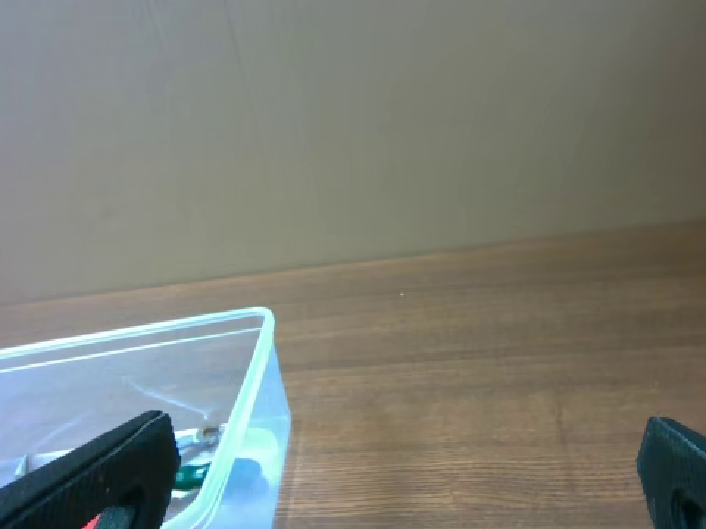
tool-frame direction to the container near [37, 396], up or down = Down.
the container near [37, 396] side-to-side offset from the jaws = 28.8 cm left.
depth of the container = 36.6 cm.
